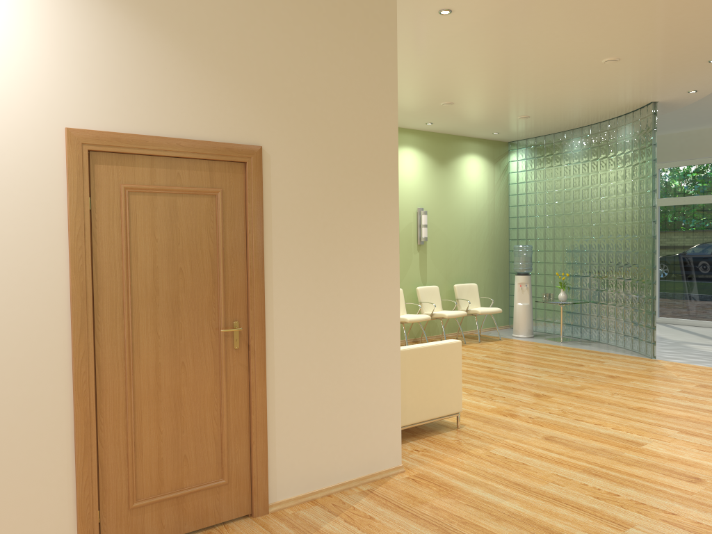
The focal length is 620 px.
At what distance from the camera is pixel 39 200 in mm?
2836

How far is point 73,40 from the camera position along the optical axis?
291 centimetres

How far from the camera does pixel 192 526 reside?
3328 mm

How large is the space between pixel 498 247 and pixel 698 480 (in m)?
7.19

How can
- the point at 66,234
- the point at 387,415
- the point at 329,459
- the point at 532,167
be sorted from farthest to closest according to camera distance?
1. the point at 532,167
2. the point at 387,415
3. the point at 329,459
4. the point at 66,234

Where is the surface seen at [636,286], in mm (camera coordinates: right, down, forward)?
(3888, 265, 8544)

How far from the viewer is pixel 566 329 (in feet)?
33.2

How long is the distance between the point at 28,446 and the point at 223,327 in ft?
3.55

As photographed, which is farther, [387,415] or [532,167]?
[532,167]

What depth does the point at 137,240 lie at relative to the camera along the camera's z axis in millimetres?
3116

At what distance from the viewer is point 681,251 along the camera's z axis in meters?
11.3

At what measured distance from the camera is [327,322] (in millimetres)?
3815

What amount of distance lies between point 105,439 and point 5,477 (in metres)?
0.44

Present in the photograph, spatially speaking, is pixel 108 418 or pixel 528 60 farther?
pixel 528 60

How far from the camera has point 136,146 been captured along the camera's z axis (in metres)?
3.08

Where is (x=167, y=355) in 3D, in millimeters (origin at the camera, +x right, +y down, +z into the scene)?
(-986, 463, 3221)

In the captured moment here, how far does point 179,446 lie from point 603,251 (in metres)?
7.74

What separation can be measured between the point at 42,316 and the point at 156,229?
676 millimetres

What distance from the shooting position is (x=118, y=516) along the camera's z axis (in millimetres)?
3090

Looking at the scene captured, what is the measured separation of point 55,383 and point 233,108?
5.51ft

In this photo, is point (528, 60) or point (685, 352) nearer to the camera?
point (528, 60)

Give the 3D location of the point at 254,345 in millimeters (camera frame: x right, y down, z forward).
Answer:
(-574, 444, 3501)

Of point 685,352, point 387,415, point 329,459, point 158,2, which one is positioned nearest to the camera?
point 158,2
